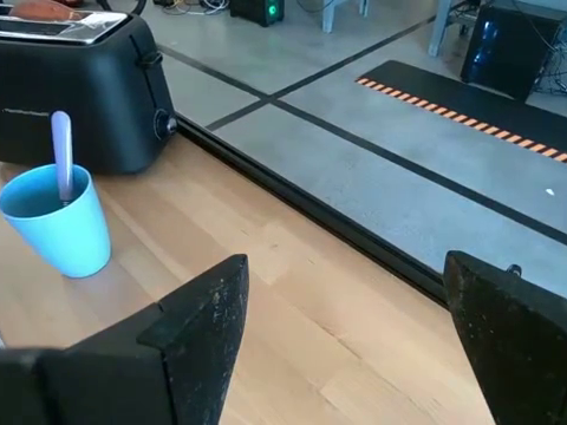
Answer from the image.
I wonder if the spot at pixel [451, 45] is further away from the camera than the spot at pixel [513, 396].
yes
Length of the straight line joining the spot at pixel [213, 196] and the spot at pixel [404, 141] in millimetres? Roughly is fine.
approximately 1759 mm
Quick one: the spot at pixel [528, 390] nearer the lens than the spot at pixel [213, 196]?
yes
what's the real distance the spot at pixel [451, 45] to the spot at pixel [528, 390]
Answer in millimetres. Roughly is fine.
approximately 3492 mm
The spot at pixel [558, 246] and the spot at pixel [92, 203]: which one is nearer to the camera?
the spot at pixel [92, 203]
Distance from camera to the spot at pixel [404, 141]: does it exceed 1000 mm?
yes
